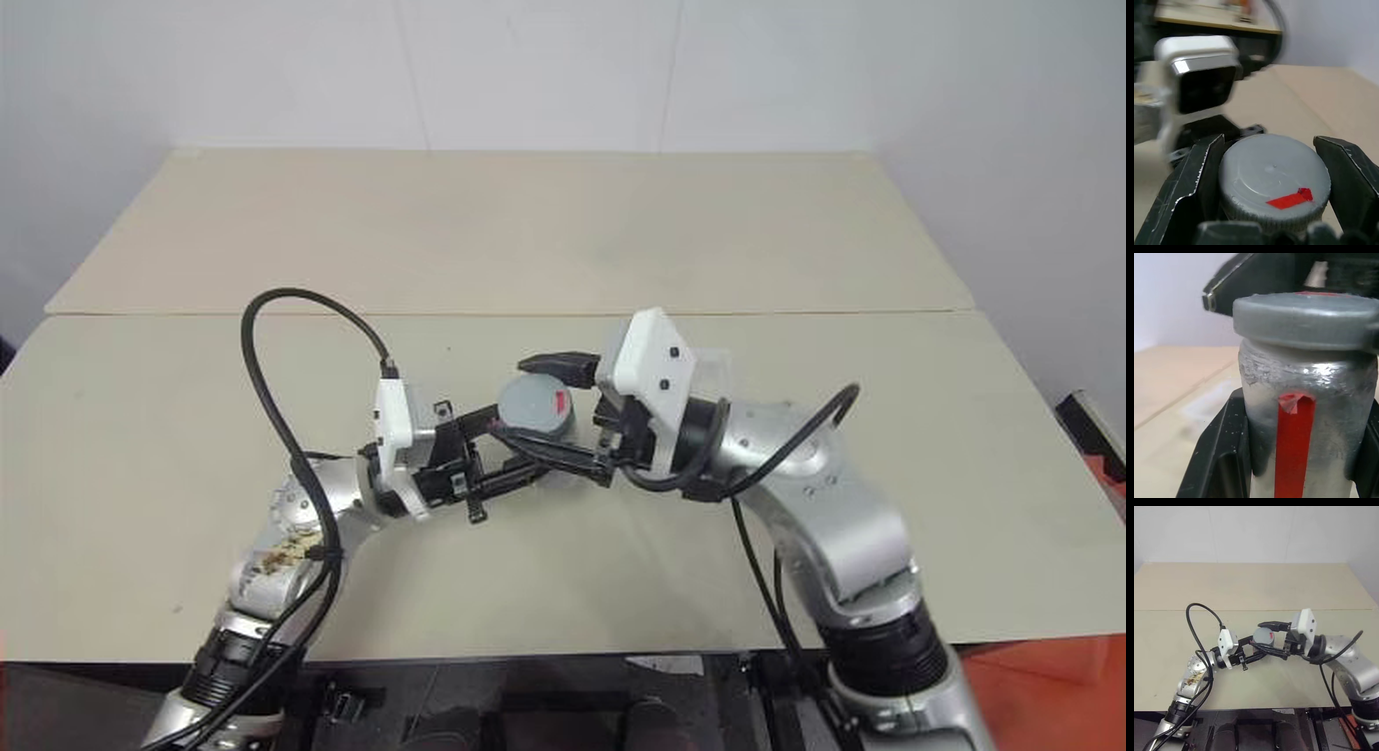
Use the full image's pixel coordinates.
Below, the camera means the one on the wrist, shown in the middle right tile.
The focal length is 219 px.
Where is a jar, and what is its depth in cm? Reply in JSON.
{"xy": [1309, 411], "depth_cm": 5.6}
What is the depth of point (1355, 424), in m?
0.06
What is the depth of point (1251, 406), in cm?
6.5
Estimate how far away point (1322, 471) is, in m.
0.07
